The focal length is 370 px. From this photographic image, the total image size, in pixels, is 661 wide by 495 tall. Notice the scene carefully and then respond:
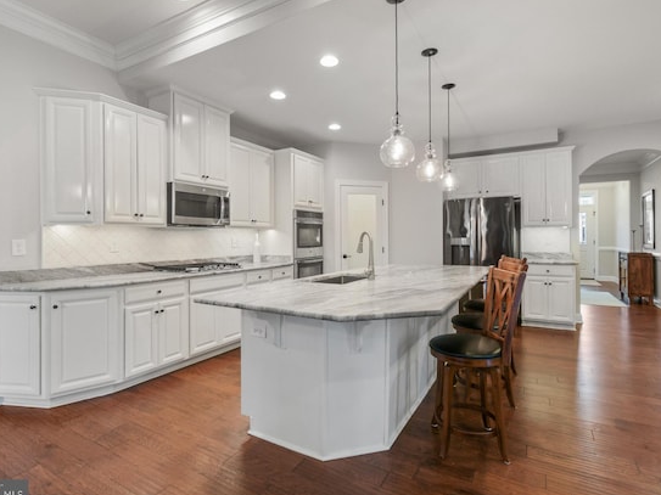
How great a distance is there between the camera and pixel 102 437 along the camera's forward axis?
2.26 m

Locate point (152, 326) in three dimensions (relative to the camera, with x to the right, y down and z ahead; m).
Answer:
(-1.49, 0.66, 3.12)

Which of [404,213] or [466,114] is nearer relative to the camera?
[466,114]

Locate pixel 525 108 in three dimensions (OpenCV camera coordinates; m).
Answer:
(2.27, -1.61, 4.29)

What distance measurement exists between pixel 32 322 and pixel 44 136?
1.44m

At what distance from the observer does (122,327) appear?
2.90m

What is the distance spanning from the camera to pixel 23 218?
9.30ft

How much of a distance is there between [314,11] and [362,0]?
0.32m

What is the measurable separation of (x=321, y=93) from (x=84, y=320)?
2.92 metres

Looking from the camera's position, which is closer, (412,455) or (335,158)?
(412,455)

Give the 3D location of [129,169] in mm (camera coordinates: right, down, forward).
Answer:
(-1758, -682, 3255)

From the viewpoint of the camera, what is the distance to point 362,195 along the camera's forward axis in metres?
5.93

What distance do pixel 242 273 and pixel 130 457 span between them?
2.16 metres

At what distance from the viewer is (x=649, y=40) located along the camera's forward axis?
2.79 metres

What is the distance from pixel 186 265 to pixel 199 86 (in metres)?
1.82

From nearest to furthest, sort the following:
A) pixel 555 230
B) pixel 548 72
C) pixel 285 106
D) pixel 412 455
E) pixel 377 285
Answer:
pixel 412 455
pixel 377 285
pixel 548 72
pixel 285 106
pixel 555 230

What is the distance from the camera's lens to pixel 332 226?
5555 millimetres

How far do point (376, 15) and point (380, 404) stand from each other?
8.10ft

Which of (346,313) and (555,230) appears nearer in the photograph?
(346,313)

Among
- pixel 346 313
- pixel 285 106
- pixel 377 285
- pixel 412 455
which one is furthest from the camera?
pixel 285 106

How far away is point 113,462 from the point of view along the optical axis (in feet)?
6.56

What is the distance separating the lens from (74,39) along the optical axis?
3.07 m

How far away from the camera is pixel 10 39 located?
278 centimetres
